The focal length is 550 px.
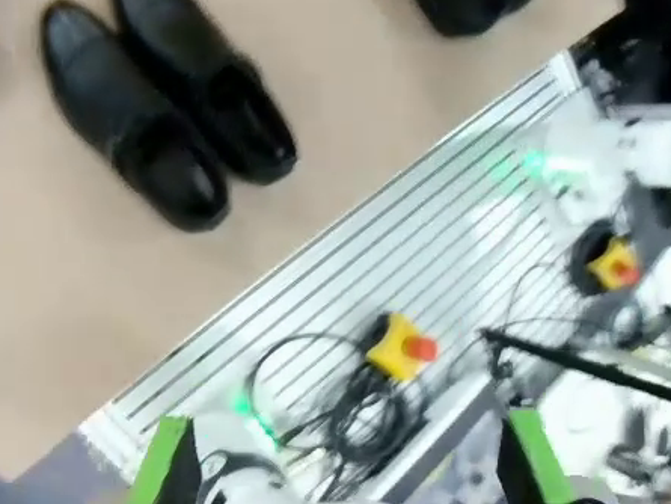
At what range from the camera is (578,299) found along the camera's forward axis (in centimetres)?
104.2

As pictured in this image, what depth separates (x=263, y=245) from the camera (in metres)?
0.59

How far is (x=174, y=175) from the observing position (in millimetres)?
463

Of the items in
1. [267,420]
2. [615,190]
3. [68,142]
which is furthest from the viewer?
[615,190]

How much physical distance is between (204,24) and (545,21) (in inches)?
21.00

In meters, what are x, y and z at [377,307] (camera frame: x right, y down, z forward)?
(0.065, 0.084, 0.835)

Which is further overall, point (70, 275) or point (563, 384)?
point (563, 384)

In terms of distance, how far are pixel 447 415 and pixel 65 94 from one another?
72.7 centimetres

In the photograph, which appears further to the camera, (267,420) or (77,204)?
(267,420)

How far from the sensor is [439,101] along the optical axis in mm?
673

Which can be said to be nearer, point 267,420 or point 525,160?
point 267,420

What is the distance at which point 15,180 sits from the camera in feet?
1.53

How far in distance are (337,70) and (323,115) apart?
57 millimetres

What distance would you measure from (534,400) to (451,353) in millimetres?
227

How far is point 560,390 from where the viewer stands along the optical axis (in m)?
0.99

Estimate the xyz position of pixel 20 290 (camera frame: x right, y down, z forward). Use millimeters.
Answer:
(-312, 35, 481)

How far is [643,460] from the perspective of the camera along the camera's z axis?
1093mm

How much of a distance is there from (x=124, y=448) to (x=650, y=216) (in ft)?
3.66

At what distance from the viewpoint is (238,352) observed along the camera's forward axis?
0.74 metres

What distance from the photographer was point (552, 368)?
39.86 inches

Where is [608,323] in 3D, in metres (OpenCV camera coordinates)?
(0.562, 0.144, 1.026)

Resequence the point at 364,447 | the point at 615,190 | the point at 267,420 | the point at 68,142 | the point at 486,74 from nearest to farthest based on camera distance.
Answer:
the point at 68,142 → the point at 486,74 → the point at 267,420 → the point at 364,447 → the point at 615,190

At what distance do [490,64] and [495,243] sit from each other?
33.4 centimetres
